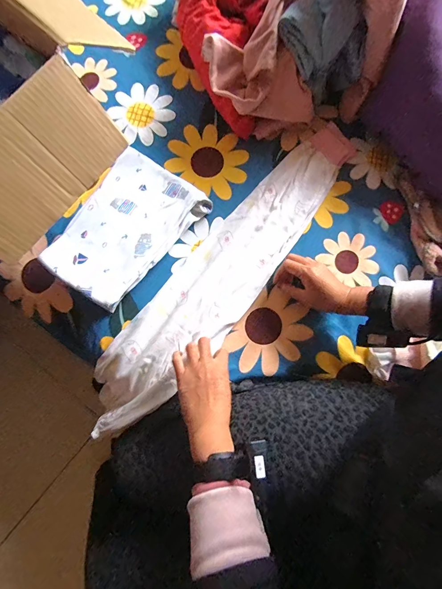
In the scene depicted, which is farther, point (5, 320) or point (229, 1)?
point (5, 320)

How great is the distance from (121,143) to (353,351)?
54.9cm

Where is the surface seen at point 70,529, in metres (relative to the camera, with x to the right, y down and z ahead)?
(-0.571, 0.892, 1.208)

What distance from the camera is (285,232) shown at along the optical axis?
577 millimetres

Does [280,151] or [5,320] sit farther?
[5,320]

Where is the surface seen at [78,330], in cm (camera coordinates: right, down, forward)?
(-25.1, 6.3, 56.2)

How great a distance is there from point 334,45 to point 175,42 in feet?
1.074

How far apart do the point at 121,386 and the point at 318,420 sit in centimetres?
33.2

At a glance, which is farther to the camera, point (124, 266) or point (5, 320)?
point (5, 320)

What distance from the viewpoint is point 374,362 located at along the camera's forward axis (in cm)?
53.6

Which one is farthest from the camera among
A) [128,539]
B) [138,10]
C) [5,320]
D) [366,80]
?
[5,320]

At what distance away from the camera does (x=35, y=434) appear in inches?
48.54

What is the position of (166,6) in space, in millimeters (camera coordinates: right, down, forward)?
(-114, -610, 674)

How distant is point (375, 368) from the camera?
536mm

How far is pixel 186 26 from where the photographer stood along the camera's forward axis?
1.930 ft

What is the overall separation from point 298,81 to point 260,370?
49.0cm

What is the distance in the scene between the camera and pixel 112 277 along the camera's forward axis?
1.723 ft

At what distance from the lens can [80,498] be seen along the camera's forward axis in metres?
1.314

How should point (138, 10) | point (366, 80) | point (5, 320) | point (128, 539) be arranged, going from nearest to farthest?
point (128, 539), point (366, 80), point (138, 10), point (5, 320)

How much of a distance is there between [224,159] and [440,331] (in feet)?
1.509

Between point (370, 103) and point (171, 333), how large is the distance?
0.543 metres

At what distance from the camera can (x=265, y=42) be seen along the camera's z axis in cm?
49.3

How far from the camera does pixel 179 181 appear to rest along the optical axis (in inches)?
22.65
